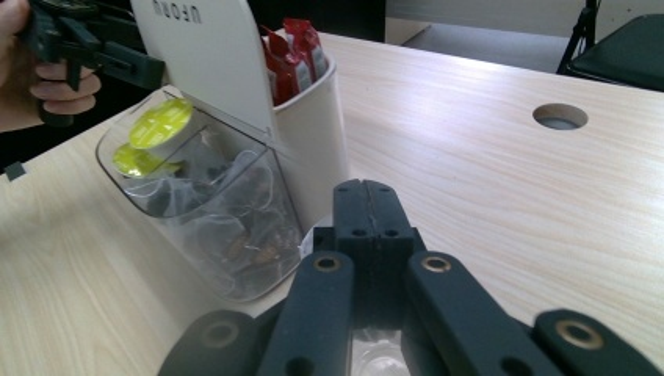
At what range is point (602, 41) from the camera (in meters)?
0.89

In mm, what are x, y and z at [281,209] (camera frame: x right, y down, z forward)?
(-34, 15, 230)

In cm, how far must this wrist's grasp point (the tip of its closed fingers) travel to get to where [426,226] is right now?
18.8

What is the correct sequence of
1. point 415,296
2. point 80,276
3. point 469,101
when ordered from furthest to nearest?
point 469,101 → point 80,276 → point 415,296

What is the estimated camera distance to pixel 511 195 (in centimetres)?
29.2

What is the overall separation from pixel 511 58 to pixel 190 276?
5.825ft

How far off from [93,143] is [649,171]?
65.2cm

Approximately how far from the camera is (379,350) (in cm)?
22.1

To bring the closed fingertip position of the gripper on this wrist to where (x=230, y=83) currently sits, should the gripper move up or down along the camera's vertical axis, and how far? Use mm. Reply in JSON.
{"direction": "up", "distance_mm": 67}

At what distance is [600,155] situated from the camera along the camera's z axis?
1.004 feet

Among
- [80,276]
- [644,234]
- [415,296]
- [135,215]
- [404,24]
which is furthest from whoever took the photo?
[404,24]

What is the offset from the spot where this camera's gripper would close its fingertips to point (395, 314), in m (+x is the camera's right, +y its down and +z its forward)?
(0.007, 0.024, -0.030)

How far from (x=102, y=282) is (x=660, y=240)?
0.45 meters

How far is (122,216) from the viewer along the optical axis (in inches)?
14.29

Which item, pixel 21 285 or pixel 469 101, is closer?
pixel 21 285

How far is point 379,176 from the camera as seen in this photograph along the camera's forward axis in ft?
1.11

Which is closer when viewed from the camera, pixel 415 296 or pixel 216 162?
pixel 415 296

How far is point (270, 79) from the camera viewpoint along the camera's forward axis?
21.3cm

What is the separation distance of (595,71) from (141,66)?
0.98 meters

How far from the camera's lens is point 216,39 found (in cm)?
18.4

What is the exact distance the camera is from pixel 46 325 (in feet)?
0.92

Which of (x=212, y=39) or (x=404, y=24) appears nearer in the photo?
(x=212, y=39)

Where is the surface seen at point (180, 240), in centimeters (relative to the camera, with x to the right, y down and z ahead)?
(-9.1, 3.2, 20.6)

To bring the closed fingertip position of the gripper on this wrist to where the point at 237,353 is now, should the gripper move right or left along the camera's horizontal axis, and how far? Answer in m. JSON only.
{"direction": "left", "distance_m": 0.023}

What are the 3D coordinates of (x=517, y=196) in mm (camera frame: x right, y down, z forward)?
(159, 8, 290)

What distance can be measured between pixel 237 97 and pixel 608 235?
28.0 centimetres

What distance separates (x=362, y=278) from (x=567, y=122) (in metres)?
0.38
